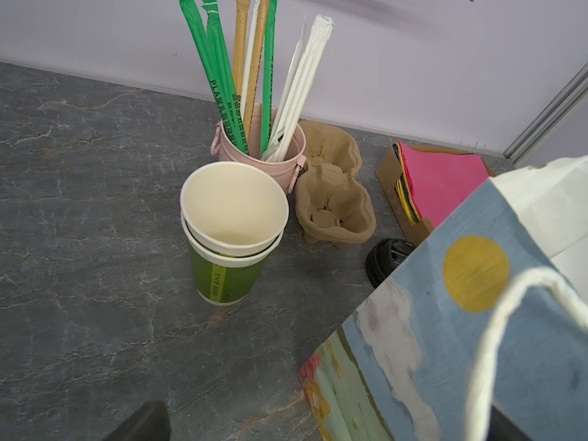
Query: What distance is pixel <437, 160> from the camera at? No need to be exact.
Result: Depth: 21 inches.
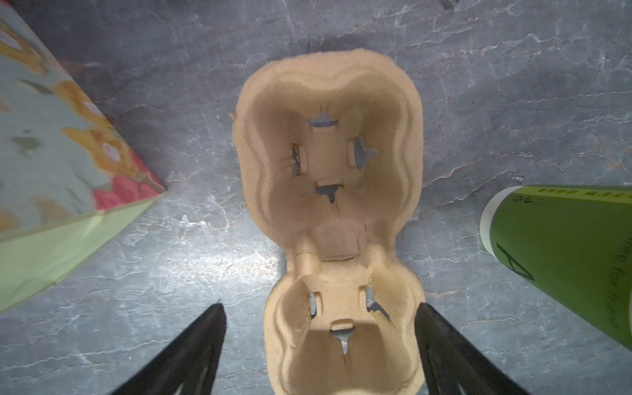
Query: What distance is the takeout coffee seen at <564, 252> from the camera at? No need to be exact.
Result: Depth: 5 inches.
